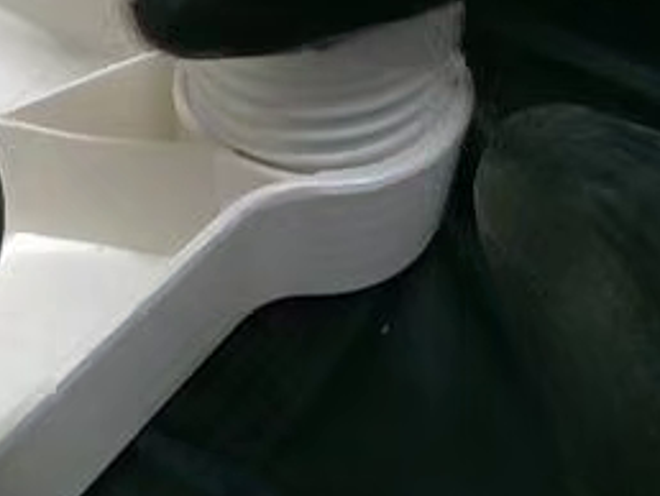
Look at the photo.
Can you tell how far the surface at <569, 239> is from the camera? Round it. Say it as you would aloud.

Nine centimetres.

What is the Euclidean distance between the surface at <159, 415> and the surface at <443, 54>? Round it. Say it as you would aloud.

Seven centimetres.

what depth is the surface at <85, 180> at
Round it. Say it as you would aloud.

Eighteen centimetres.

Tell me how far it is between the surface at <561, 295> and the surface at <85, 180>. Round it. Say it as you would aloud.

Eleven centimetres.

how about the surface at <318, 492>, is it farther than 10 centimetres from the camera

Yes.

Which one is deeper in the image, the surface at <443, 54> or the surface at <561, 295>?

The surface at <443, 54>.

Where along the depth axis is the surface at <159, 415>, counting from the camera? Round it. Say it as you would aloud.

Seventeen centimetres.

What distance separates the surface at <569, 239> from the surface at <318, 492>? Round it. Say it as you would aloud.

Nine centimetres.

